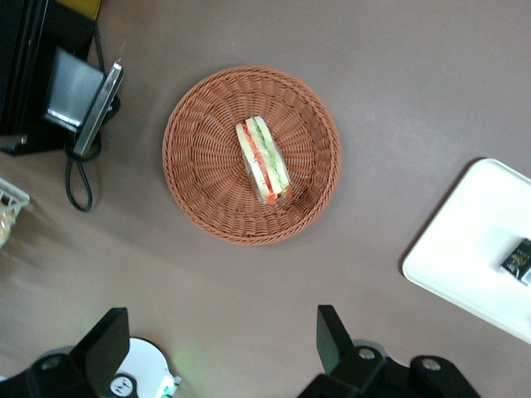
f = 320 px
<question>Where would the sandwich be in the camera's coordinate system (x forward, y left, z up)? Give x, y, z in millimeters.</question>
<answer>[490, 8, 69]</answer>
